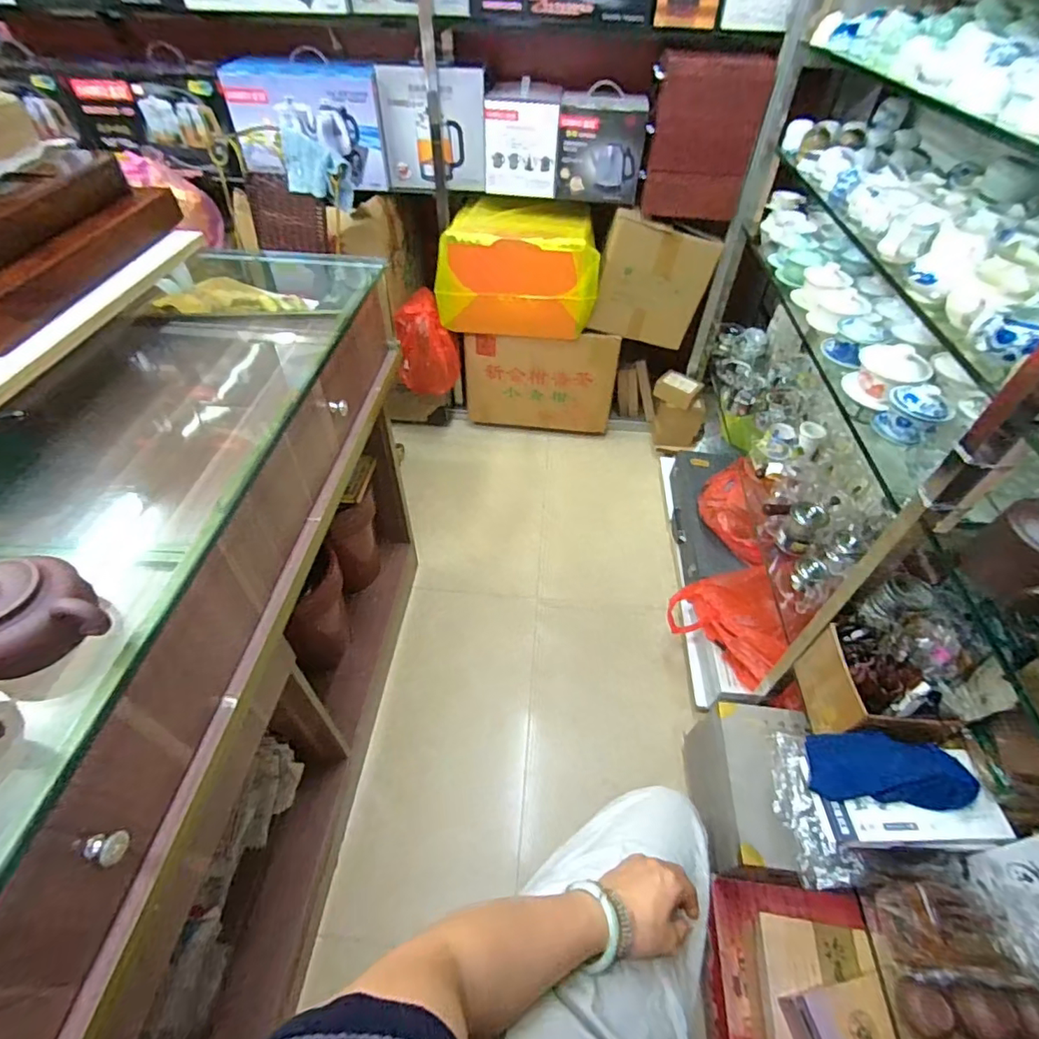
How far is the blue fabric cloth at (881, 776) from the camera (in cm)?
74.2
